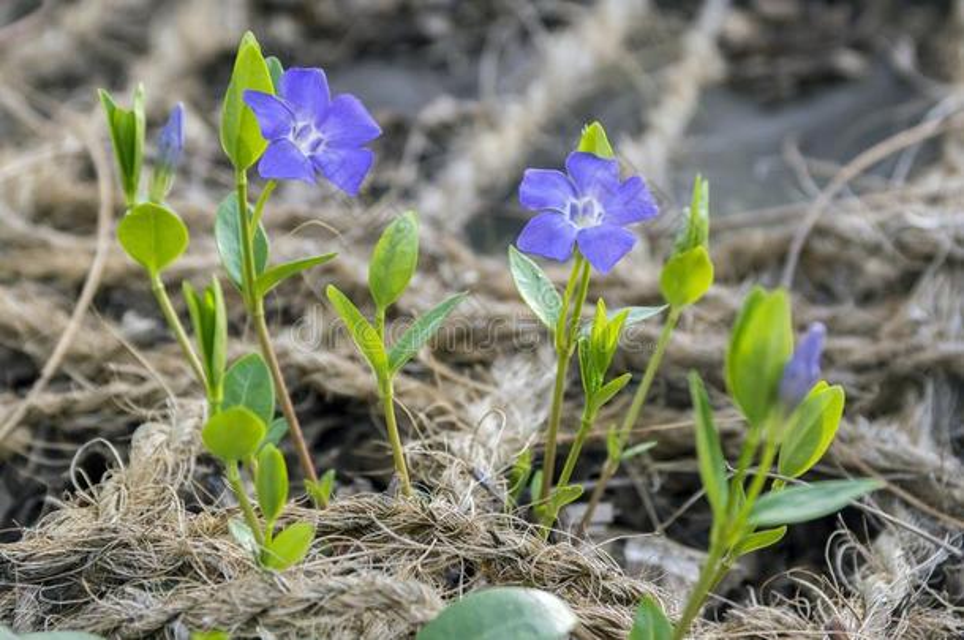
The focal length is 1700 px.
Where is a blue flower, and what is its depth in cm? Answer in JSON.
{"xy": [583, 210], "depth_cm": 42.4}
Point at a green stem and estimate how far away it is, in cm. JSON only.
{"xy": [261, 323], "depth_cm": 43.6}
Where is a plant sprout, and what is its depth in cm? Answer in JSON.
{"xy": [375, 338], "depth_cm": 43.0}
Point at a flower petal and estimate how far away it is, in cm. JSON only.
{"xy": [348, 122], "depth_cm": 42.8}
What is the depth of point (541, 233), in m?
0.42
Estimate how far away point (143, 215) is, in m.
0.42
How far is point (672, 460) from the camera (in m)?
0.55
